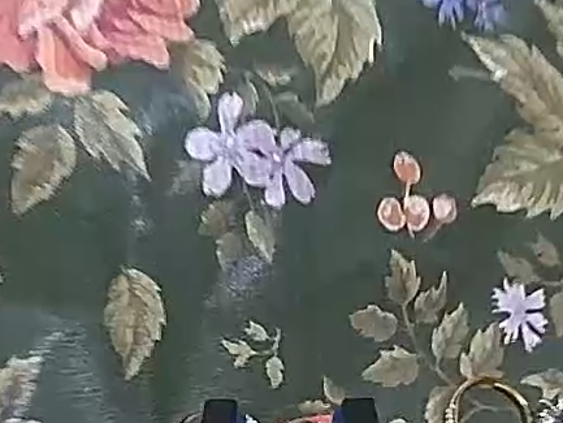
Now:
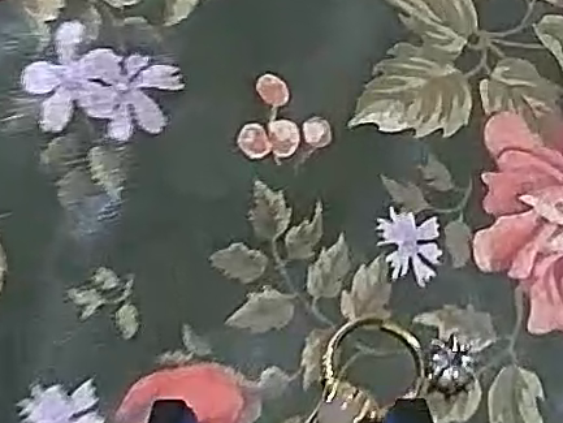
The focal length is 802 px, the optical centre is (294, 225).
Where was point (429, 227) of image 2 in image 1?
[537, 298]
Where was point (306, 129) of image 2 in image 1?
[435, 206]
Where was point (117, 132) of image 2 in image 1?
[272, 199]
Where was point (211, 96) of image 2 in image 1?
[353, 172]
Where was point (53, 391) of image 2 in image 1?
out of view
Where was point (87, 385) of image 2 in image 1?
out of view
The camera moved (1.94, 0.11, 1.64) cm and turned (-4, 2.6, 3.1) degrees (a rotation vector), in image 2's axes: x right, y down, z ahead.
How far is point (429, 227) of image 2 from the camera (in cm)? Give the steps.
In image 1: (537, 298)
Lens distortion: too large to triangulate
Depth by eye ≈ 15.7 cm
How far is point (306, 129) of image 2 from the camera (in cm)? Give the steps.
In image 1: (435, 206)
Lens distortion: small
Corrected for the turn = (435, 206) rotated by (4, -2.6, -3.1) degrees = (396, 144)
Parallax in x = 396 - 306 = 90 px
Pixels from centre = 396 - 294 = 102 px
Depth = (focal length × move right - pixels from centre × move ahead) / parallax = (802 × 1.94 - 102 × 1.64) / 90 = (1555.88 - 167.28) / 90 = 1388.6 / 90 = 15.4 cm
